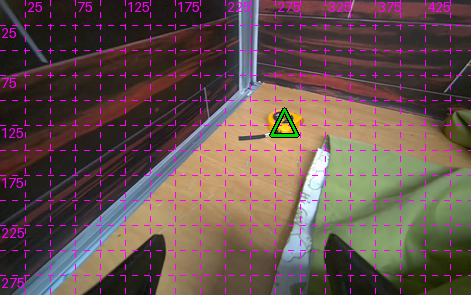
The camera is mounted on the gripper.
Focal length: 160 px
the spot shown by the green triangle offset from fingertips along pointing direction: 248 millimeters
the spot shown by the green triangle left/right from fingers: Right: 84 millimeters
